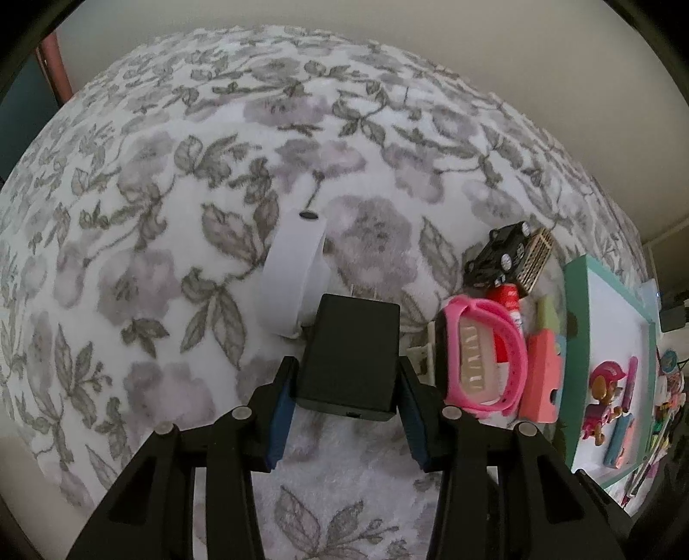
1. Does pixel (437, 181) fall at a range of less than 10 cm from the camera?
no
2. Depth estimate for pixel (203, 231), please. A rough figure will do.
It's about 15 cm away.
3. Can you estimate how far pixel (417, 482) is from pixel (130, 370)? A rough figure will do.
Just about 19 cm.
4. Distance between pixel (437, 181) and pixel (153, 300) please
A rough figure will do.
I'd say 23 cm.
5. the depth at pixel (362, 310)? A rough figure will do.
Roughly 12 cm.
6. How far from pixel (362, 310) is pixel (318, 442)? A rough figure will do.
I get 8 cm.
